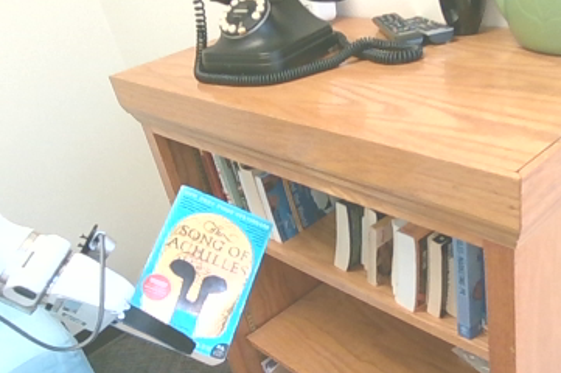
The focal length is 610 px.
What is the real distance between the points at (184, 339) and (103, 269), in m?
0.149
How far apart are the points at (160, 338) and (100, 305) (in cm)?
11.2
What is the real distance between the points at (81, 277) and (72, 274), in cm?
1.0
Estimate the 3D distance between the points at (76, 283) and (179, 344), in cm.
15.7
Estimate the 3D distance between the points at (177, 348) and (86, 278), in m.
0.154
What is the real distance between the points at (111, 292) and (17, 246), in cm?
12.2
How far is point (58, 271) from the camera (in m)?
0.648
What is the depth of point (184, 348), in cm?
75.2
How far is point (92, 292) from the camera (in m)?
0.639
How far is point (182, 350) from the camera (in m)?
0.751
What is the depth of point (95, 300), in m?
0.639
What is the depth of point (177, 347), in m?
0.748
